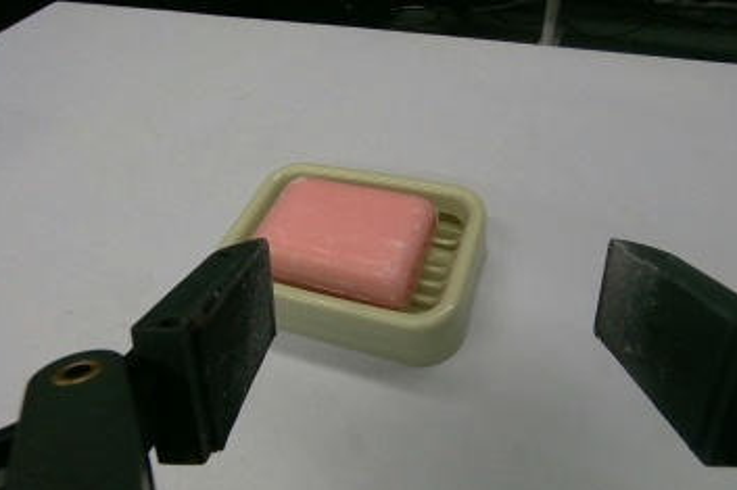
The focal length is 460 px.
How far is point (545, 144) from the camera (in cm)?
28.9
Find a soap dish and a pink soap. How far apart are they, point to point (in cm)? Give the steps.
Soap dish: at (416, 336), depth ≈ 18.8 cm
Pink soap: at (347, 232), depth ≈ 20.2 cm
Gap in the image plane ≈ 5.3 cm
Depth gap = 20.2 − 18.8 = 1.4 cm
Straight-line distance = √(gap in the image plane² + depth gap²) = √(5.3² + 1.4²) = 5.5 cm
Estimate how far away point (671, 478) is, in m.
0.17
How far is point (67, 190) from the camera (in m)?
0.32
